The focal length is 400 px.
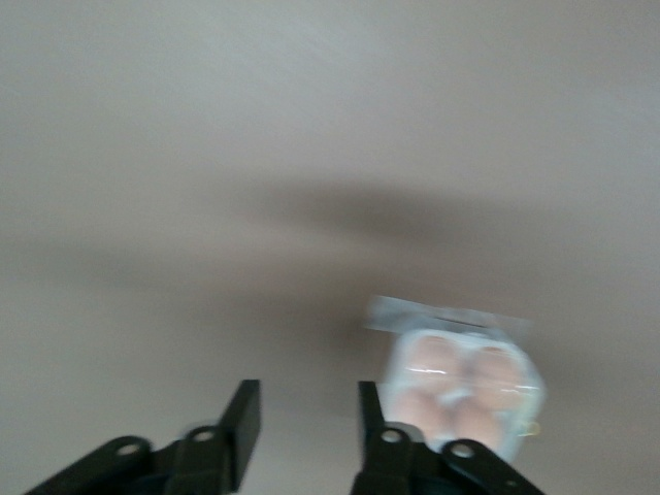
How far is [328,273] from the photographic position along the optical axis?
31.8 centimetres

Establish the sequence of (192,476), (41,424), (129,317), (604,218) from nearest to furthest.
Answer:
(192,476) < (604,218) < (129,317) < (41,424)

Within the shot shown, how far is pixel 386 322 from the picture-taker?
332 mm

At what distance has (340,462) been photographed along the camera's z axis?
14.93 inches

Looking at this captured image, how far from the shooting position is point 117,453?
0.345 feet

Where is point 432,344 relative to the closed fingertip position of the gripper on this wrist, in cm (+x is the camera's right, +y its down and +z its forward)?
(8.4, 0.7, 13.2)

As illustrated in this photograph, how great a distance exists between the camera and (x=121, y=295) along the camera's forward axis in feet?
1.059

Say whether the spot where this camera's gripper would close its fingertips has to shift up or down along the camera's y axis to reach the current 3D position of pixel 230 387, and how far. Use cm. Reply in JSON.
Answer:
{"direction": "down", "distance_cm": 5.7}

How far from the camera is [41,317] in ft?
1.077

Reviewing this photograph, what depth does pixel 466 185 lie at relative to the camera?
0.972 ft

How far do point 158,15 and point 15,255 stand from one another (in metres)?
0.213

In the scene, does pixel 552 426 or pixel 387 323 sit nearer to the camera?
pixel 387 323

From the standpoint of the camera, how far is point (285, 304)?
0.326 meters

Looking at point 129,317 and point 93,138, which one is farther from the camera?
point 129,317

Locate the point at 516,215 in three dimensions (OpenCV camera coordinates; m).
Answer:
(0.140, -0.028, 0.304)

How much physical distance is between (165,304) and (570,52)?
0.352 meters

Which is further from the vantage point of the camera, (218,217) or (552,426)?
(552,426)

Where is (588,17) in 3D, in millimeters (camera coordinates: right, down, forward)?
(168, -155, 261)

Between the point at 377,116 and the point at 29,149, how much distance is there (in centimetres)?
25.2

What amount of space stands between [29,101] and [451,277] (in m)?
0.333

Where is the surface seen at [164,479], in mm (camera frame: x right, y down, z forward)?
(-44, 60, 104)

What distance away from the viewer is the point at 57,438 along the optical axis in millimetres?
367

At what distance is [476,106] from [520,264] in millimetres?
127

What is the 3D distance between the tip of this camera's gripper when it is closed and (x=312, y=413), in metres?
0.214

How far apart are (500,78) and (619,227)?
150 mm

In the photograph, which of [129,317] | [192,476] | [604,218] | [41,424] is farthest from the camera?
[41,424]

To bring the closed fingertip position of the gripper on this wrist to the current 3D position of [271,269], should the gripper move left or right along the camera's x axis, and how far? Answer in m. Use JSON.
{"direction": "left", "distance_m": 0.038}
